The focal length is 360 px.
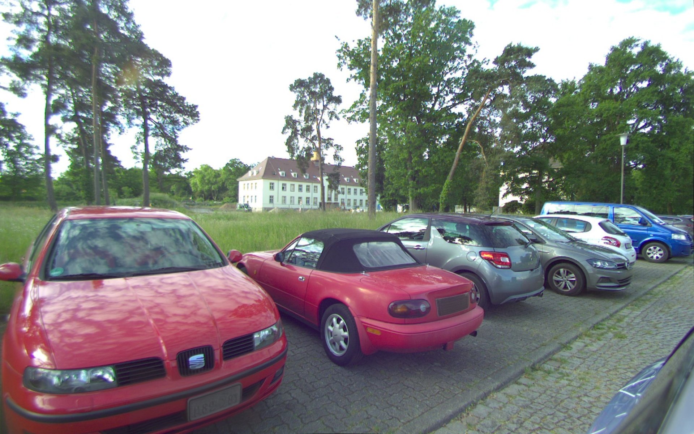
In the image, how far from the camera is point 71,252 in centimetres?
358

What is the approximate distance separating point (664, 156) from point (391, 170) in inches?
1439

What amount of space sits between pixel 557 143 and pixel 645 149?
11.4m

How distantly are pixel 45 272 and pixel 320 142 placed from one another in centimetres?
5304

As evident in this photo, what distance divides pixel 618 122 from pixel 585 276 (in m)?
65.0

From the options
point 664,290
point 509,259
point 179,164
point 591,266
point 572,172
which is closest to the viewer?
point 509,259

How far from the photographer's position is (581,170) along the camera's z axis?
4747 cm

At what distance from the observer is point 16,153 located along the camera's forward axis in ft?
250

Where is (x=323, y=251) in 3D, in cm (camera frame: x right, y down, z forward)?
(-21, 41, 398)

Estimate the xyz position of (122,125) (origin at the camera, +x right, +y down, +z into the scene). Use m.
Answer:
(-25.72, -9.81, 42.04)

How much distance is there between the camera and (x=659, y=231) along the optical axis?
12.1 meters

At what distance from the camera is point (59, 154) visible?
1651 inches

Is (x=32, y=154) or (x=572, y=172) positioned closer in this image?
(x=572, y=172)

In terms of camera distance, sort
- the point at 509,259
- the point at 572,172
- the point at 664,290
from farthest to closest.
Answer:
1. the point at 572,172
2. the point at 664,290
3. the point at 509,259

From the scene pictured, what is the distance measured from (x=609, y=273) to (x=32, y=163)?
10166cm

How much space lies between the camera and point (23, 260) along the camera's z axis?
268cm

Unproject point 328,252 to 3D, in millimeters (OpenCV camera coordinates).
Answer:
(-158, 420, 3939)

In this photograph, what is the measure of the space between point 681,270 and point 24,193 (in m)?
105

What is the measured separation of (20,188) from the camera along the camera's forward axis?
2977 inches

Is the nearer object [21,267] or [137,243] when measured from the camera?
[21,267]

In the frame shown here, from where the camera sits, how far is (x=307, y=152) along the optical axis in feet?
185

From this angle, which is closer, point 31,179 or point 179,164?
point 179,164

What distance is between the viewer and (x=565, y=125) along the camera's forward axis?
50.6 m
